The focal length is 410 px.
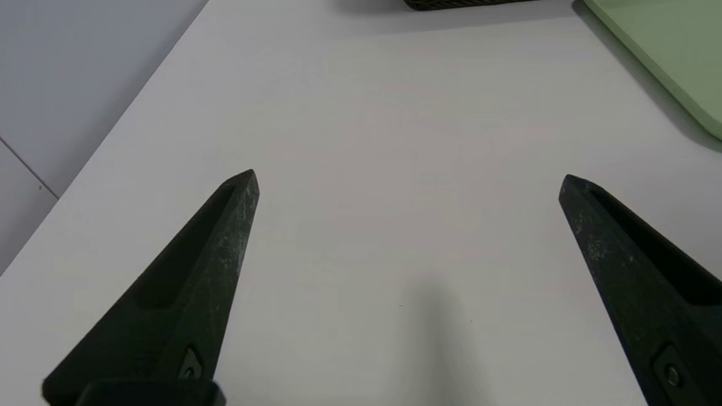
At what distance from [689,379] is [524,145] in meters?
0.206

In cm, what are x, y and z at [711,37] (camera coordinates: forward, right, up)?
(31.5, 28.5, 13.4)

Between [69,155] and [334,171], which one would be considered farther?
[69,155]

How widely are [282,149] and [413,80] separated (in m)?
0.125

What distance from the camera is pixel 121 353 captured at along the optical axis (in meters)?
0.067

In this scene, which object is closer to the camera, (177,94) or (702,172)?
(702,172)

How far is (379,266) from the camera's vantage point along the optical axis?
0.209 m

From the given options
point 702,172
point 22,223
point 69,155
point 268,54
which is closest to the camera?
point 702,172

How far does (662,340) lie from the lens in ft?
0.252

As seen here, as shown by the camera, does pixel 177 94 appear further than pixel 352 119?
Yes

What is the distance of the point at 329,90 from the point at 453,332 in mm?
228

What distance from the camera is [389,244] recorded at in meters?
0.219

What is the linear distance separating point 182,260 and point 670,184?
0.826ft

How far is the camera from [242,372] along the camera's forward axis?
0.181 meters

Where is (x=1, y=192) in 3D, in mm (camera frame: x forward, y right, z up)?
(257, -220, 6)

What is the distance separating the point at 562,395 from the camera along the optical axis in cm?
15.6

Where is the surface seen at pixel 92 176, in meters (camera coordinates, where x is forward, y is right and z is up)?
(0.296, -0.191, 0.019)

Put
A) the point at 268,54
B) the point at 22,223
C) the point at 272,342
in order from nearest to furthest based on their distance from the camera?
the point at 272,342 → the point at 22,223 → the point at 268,54

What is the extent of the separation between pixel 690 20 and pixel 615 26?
0.236 ft

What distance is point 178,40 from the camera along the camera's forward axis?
0.451 metres

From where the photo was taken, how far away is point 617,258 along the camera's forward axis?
92mm

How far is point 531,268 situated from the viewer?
197mm
